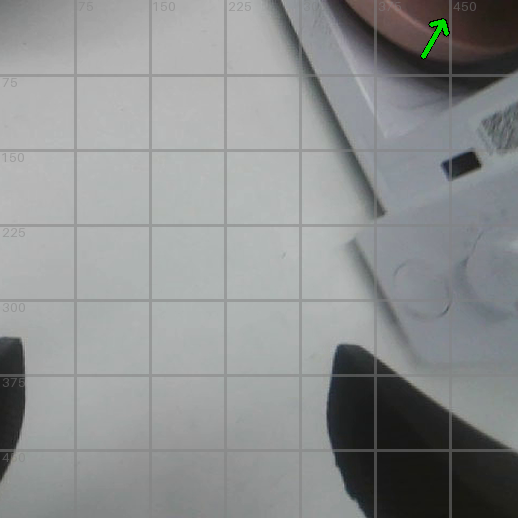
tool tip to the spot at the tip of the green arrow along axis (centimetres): 28.7
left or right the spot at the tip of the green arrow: right
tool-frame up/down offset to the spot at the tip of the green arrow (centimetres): 7.9 up
